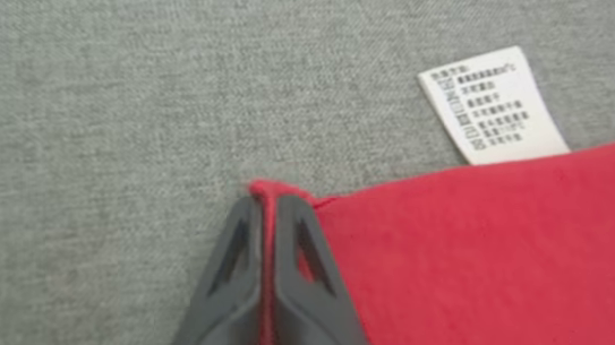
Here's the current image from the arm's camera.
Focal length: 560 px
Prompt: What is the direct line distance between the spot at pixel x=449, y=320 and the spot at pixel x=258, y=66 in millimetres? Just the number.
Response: 60

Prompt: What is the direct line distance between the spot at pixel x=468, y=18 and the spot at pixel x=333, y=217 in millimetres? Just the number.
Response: 61

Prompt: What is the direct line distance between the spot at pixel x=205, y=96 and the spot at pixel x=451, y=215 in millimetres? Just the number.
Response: 52

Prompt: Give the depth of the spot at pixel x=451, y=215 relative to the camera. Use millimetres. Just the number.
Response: 106

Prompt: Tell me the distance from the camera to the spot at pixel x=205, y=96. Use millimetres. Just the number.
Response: 108

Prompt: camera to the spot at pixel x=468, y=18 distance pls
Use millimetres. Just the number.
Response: 130

